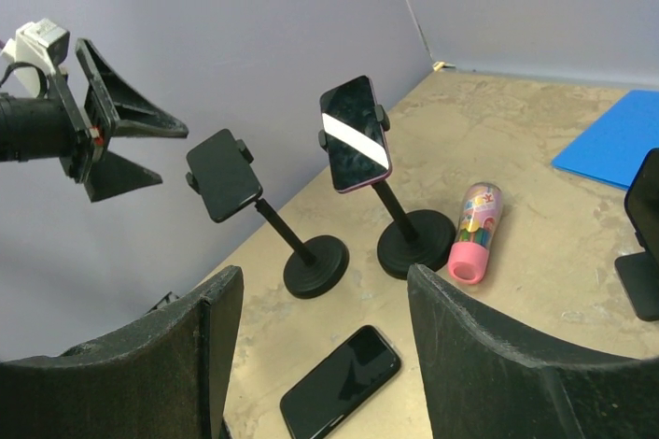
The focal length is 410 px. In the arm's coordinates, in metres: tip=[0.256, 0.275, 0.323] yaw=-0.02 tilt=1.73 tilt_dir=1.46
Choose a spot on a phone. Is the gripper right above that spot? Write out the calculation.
Phone: pixel (361, 364)
Spot straight below the gripper: below the picture
Offset right in the picture ≈ -0.123 m
Offset up in the picture ≈ 0.152 m
Picture right, in the arm's axes = (cos(yaw), sin(yaw)) = (cos(-0.02), sin(-0.02)) = (1.000, -0.020)
Picture up, in the arm's axes = (-sin(yaw), cos(yaw)) = (0.020, 1.000)
Move = offset right * picture right + offset up * picture up = -0.123 * (1.000, -0.020) + 0.152 * (0.020, 1.000) = (-0.120, 0.154) m
Goal = tip + move = (0.256, 0.275) + (-0.120, 0.154) = (0.136, 0.429) m
Length of the move = sqrt((-0.120)^2 + 0.154^2) = 0.195 m
Lined up (within 0.02 m)? 0.195 >= 0.02, so no
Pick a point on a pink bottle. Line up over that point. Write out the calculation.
Pink bottle: pixel (483, 205)
Spot straight below the gripper: below the picture
Offset right in the picture ≈ 0.068 m
Offset up in the picture ≈ 0.288 m
Picture right, in the arm's axes = (cos(yaw), sin(yaw)) = (cos(-0.02), sin(-0.02)) = (1.000, -0.020)
Picture up, in the arm's axes = (-sin(yaw), cos(yaw)) = (0.020, 1.000)
Move = offset right * picture right + offset up * picture up = 0.068 * (1.000, -0.020) + 0.288 * (0.020, 1.000) = (0.074, 0.287) m
Goal = tip + move = (0.256, 0.275) + (0.074, 0.287) = (0.330, 0.562) m
Length of the move = sqrt(0.074^2 + 0.287^2) = 0.296 m
Already lined up (within 0.02 m)? 0.296 >= 0.02, so no
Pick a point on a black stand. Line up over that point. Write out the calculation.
Black stand: pixel (652, 301)
Spot straight below the gripper: below the picture
Offset right in the picture ≈ 0.167 m
Offset up in the picture ≈ 0.130 m
Picture right, in the arm's axes = (cos(yaw), sin(yaw)) = (cos(-0.02), sin(-0.02)) = (1.000, -0.020)
Picture up, in the arm's axes = (-sin(yaw), cos(yaw)) = (0.020, 1.000)
Move = offset right * picture right + offset up * picture up = 0.167 * (1.000, -0.020) + 0.130 * (0.020, 1.000) = (0.170, 0.127) m
Goal = tip + move = (0.256, 0.275) + (0.170, 0.127) = (0.426, 0.402) m
Length of the move = sqrt(0.170^2 + 0.127^2) = 0.212 m
Already lined up (within 0.02 m)? 0.212 >= 0.02, so no
